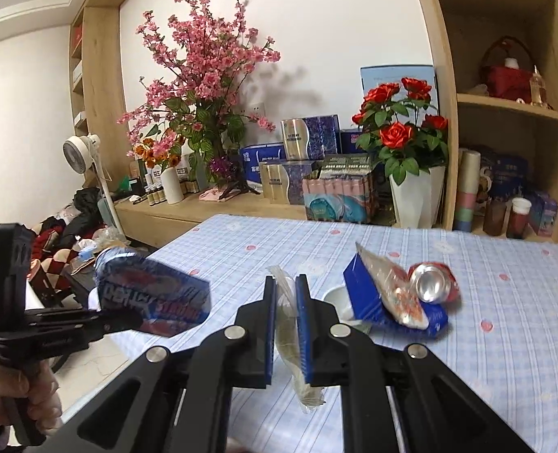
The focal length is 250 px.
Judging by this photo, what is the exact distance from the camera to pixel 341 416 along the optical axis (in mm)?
227

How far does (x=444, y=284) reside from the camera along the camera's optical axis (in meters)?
0.293

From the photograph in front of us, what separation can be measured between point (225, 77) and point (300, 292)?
1163 mm

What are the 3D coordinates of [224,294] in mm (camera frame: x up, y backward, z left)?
(-136, -486, 110)

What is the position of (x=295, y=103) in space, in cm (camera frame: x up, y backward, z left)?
(53.9, -100.7, -6.9)

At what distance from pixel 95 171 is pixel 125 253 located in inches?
71.47

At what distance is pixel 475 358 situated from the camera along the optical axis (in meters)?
0.235

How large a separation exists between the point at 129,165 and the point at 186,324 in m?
2.056

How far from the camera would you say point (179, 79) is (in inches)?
35.90

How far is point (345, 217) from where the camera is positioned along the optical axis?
2.322 ft

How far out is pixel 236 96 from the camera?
3.247 feet

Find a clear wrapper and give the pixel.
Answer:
[288, 320]

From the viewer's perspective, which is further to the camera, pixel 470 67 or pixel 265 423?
pixel 470 67

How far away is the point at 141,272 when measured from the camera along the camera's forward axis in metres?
0.187

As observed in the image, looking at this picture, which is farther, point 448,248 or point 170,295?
point 448,248

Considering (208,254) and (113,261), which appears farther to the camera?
(208,254)

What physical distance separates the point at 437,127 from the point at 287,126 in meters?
0.540

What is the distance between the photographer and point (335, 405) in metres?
0.244
